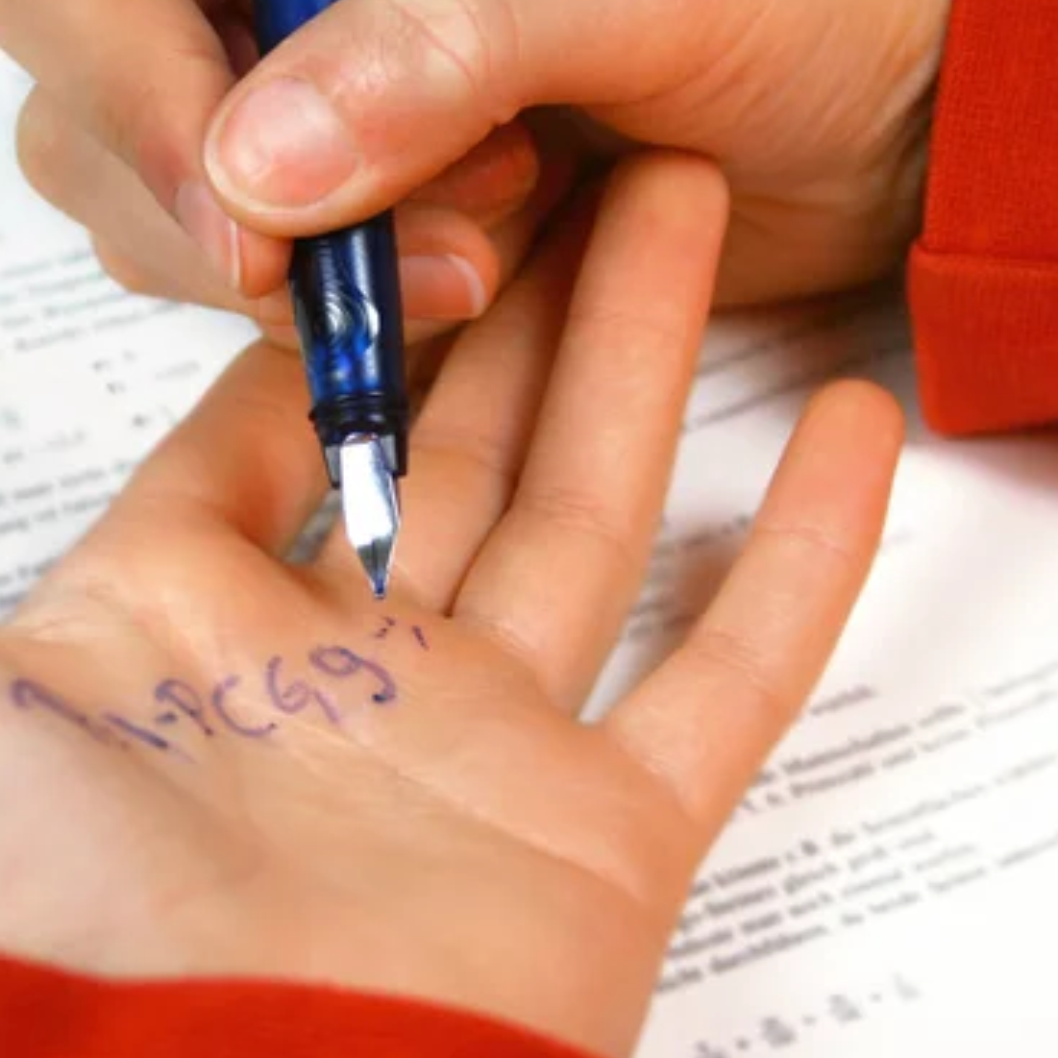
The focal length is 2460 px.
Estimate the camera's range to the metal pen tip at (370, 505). 28.6 centimetres or so.
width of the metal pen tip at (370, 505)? I'd estimate 0.6 centimetres.
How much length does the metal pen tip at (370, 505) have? 1.9 centimetres or so.
